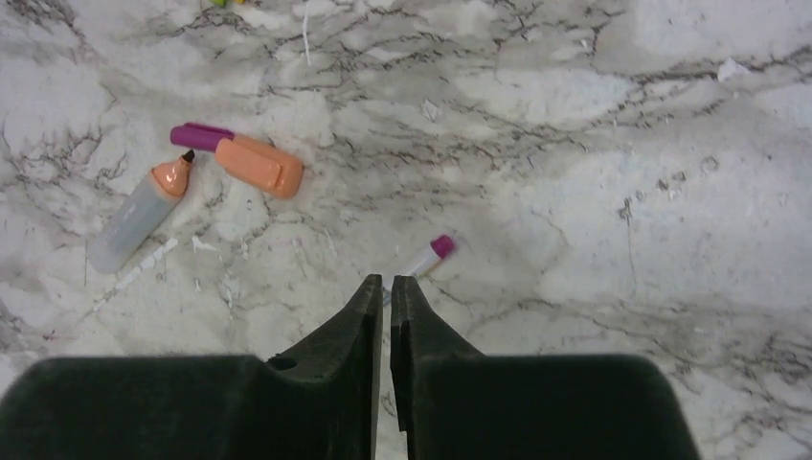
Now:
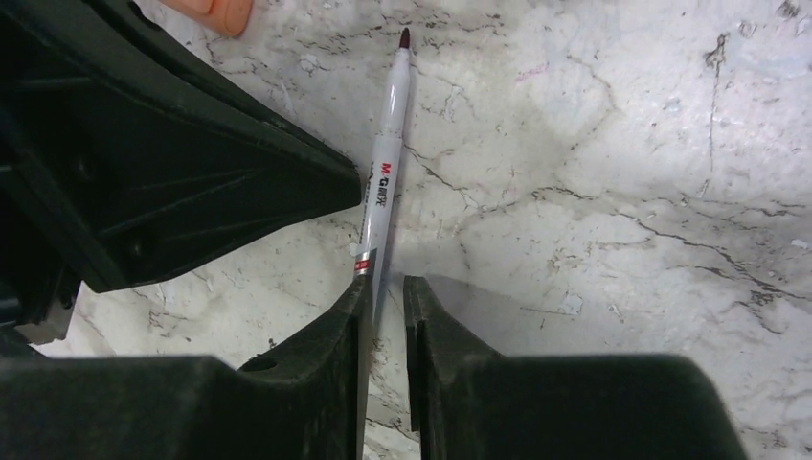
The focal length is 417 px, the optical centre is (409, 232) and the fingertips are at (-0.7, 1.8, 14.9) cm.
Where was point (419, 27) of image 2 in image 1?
[428, 193]
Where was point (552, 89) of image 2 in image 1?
[524, 233]
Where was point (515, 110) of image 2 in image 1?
[500, 248]
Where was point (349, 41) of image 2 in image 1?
[376, 201]
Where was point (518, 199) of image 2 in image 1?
[509, 309]
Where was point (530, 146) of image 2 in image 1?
[513, 271]
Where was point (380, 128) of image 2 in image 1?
[405, 265]
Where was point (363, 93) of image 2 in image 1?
[388, 237]
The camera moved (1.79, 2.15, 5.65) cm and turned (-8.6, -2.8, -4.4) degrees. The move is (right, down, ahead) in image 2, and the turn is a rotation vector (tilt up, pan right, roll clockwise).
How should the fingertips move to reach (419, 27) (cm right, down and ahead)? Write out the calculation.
In image 1: (428, 193)
Lens distortion: small
With the camera's turn undone = (428, 193) rotated by (8.6, 2.8, 4.4) degrees = (455, 131)
Disparity in y = 131 - 27 = 104 px
Pixels from centre = 131 - 232 = -101 px
Depth = (focal length * move down - pixels from centre * move ahead) / disparity = (417 * 2.15 - (-101) * 5.65) / 104 = (896.55 - (-570.65)) / 104 = 1467.2 / 104 = 14.1 cm
Right of the camera = (x - centre x) * depth / focal length = (419 - 409) * 14.1 / 417 = 0.3 cm
Down from the camera = (y - centre y) * depth / focal length = (27 - 232) * 14.1 / 417 = -6.9 cm
From the fingertips = (right, down, depth) - fingertips = (0.3, -6.9, 14.1) - (-0.7, 1.8, 14.9) = (1.0, -8.7, -0.8) cm
Would the fingertips close on that exact spot? no
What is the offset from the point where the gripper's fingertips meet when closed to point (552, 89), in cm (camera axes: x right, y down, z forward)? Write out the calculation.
In image 1: (524, 233)
Lens distortion: small
With the camera's turn undone = (524, 233) rotated by (8.6, 2.8, 4.4) degrees = (549, 179)
Disparity in y = 179 - 89 = 90 px
Pixels from centre = 179 - 232 = -53 px
Depth = (focal length * move down - pixels from centre * move ahead) / disparity = (417 * 2.15 - (-53) * 5.65) / 90 = (896.55 - (-299.45)) / 90 = 1196 / 90 = 13.3 cm
Right of the camera = (x - centre x) * depth / focal length = (552 - 409) * 13.3 / 417 = 4.6 cm
Down from the camera = (y - centre y) * depth / focal length = (89 - 232) * 13.3 / 417 = -4.6 cm
From the fingertips = (right, down, depth) - fingertips = (4.6, -4.6, 13.3) - (-0.7, 1.8, 14.9) = (5.3, -6.4, -1.6) cm
Would the fingertips close on that exact spot? no
